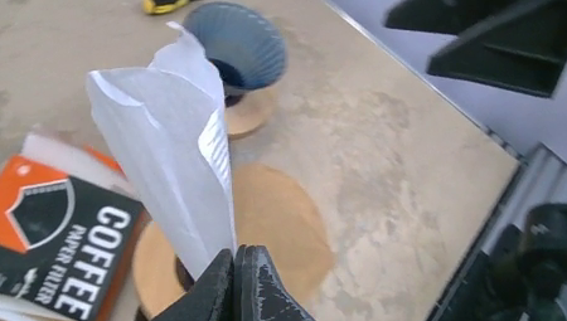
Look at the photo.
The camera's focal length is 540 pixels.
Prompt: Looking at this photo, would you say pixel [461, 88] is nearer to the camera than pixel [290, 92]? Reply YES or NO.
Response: NO

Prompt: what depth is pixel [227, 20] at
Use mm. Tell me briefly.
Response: Relative to the camera, pixel [227, 20] sits at a depth of 497 millimetres.

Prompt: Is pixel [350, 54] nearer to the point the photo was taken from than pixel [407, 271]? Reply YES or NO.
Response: NO

